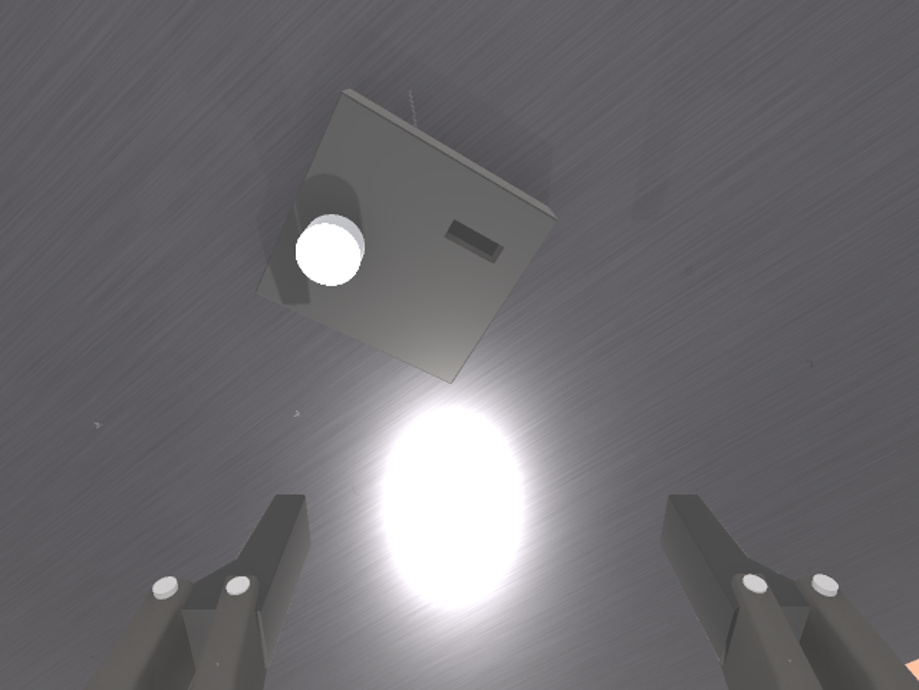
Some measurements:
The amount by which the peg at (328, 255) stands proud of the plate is 1.0 centimetres.
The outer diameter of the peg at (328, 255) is 1.8 centimetres.
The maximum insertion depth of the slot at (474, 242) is 0.8 centimetres.
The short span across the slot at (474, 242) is 0.6 centimetres.
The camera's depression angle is 62°.
